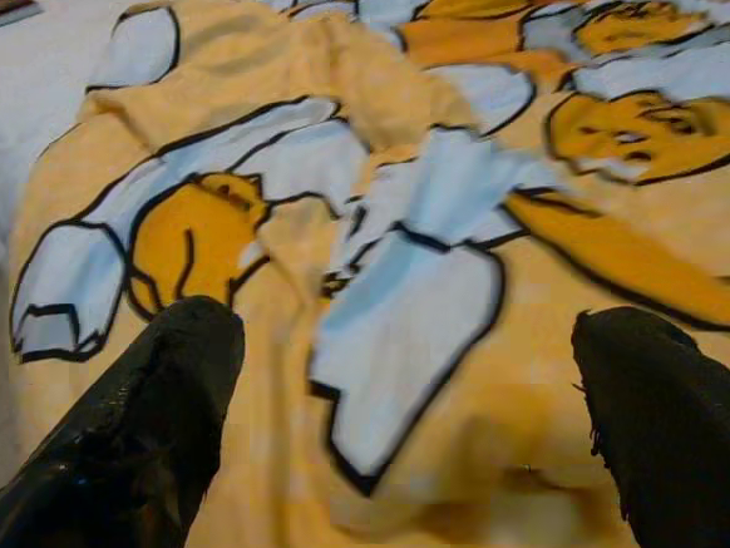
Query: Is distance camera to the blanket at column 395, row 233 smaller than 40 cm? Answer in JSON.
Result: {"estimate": true}
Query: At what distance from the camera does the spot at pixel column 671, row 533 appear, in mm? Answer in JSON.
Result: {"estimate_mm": 71}
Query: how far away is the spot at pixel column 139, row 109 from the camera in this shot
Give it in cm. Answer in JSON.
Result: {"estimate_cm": 39.5}
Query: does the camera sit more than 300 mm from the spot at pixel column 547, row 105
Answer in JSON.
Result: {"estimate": true}
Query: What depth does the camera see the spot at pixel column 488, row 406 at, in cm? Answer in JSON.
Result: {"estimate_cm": 15.3}
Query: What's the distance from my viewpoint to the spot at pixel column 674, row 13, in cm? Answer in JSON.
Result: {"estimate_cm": 46.6}
